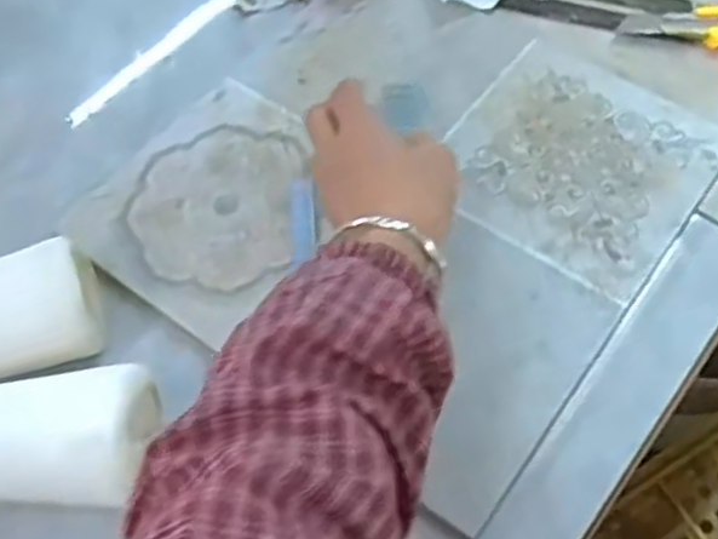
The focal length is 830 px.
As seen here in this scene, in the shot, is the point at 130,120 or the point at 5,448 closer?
the point at 5,448

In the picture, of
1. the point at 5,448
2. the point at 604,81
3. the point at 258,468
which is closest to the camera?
the point at 258,468

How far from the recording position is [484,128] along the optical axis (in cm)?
51.4

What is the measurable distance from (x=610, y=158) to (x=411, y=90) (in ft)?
0.448

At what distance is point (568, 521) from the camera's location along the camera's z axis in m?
0.399

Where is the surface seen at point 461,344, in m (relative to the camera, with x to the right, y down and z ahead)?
(0.055, 0.040, 0.443)

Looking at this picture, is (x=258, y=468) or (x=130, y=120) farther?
(x=130, y=120)

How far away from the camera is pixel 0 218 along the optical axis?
517 millimetres

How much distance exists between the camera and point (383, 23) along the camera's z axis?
1.855ft

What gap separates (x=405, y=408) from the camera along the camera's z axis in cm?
31.4

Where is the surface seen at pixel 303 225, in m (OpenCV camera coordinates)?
(-0.032, -0.026, 0.487)

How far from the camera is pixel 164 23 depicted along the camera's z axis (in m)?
0.607

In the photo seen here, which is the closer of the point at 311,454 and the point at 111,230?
the point at 311,454

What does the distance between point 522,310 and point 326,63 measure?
0.220 meters

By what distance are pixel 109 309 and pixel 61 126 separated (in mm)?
158

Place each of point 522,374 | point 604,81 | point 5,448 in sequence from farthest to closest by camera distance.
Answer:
point 604,81 → point 522,374 → point 5,448

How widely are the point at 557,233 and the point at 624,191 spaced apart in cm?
5.1

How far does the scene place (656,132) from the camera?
50.4 centimetres

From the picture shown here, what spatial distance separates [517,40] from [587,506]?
312 millimetres

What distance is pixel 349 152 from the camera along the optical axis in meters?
0.428

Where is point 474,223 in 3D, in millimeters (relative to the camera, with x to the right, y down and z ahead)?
(67, -27, 476)

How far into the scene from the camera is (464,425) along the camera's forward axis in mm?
422

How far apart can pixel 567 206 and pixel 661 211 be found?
55 mm
